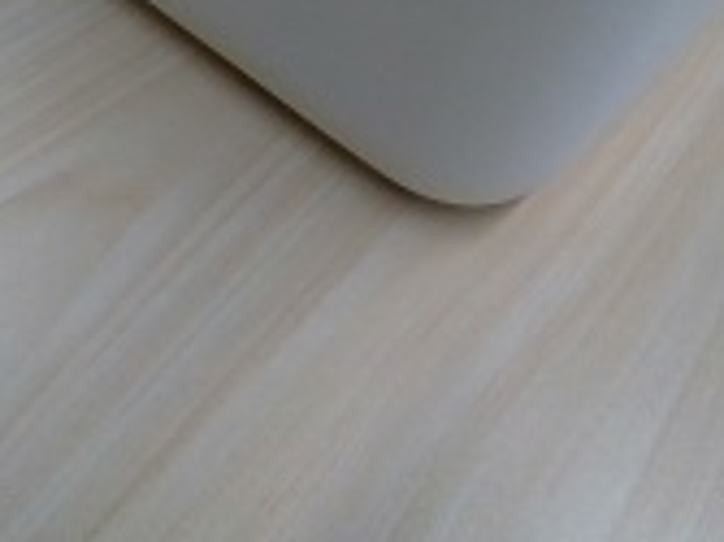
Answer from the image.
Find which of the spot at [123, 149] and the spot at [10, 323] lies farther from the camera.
the spot at [123, 149]
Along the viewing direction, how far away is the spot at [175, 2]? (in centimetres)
25.5 centimeters
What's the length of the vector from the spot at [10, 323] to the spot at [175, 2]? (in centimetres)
10.5 centimeters
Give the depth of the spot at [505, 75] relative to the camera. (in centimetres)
21.1 centimeters
